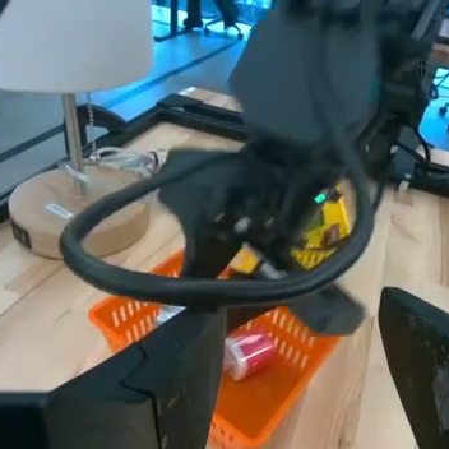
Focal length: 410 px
(1) How far ahead, along the approach direction, is the small orange bin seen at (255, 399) from the gripper fingers in millimeters? Leave out the unit.
Solution: 157
(2) how much do i slide the jaws over and up or down so they're lined up on the small orange bin
[millimeters] Leave out the unit. Count right and up as positive.
Solution: [-22, -173]
